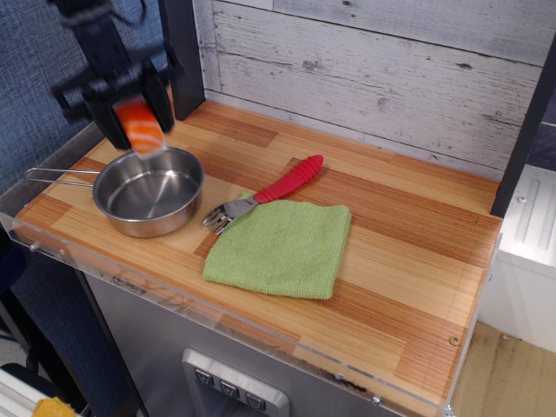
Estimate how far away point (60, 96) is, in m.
0.40
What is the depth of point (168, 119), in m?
0.43
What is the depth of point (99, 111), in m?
0.41
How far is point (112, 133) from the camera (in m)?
0.42
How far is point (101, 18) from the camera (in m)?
0.38
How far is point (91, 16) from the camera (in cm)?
36.5
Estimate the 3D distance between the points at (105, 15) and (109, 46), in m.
0.02
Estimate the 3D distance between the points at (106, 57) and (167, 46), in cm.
4.7
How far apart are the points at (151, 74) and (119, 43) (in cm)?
3.4
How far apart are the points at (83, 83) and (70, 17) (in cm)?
4.8
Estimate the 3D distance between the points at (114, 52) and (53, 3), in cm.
5.1
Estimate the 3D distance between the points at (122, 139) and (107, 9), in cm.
10.1
